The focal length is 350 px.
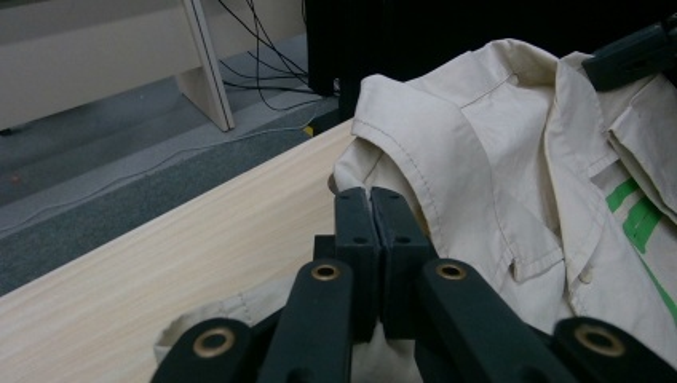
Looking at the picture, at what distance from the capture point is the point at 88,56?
3.767 feet

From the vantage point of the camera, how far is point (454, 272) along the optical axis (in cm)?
7.2

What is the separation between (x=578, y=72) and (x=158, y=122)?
187.1cm

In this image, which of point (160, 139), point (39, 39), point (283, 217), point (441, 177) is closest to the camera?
point (441, 177)

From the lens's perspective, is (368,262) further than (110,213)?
No

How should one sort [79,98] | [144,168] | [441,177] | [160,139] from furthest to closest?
[160,139] > [144,168] > [79,98] > [441,177]

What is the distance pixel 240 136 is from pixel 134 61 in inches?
19.93

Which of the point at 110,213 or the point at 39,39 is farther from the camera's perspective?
the point at 110,213

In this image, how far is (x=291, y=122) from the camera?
65.98 inches

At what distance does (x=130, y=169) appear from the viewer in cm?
145.9

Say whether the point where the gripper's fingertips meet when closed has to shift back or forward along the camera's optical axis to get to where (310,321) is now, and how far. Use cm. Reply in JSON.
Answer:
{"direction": "back", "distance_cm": 5.6}

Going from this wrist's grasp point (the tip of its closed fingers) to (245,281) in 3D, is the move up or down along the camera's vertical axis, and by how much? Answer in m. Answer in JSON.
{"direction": "down", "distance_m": 0.059}

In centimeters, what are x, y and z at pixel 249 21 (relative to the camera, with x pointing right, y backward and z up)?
(-35.9, -140.9, 69.8)

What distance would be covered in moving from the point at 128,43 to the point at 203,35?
0.872ft

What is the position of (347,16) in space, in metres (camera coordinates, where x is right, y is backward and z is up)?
(0.034, -1.207, 0.614)

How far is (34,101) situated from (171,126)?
1.986 feet

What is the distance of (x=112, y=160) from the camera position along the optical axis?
4.965 feet

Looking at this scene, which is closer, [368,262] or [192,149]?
[368,262]

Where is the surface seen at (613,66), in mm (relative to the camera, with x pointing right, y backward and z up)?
(172, -214, 79)

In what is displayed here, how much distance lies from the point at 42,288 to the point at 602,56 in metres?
0.423

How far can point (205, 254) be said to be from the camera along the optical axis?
0.276 m

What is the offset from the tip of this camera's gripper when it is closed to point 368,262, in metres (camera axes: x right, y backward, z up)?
(-0.003, 0.034, -0.009)

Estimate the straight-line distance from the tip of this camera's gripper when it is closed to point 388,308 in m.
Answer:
0.038

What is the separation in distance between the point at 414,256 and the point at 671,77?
263mm

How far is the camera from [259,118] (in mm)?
1711

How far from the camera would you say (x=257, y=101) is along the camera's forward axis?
1.833 m

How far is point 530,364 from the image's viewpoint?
1.84 inches
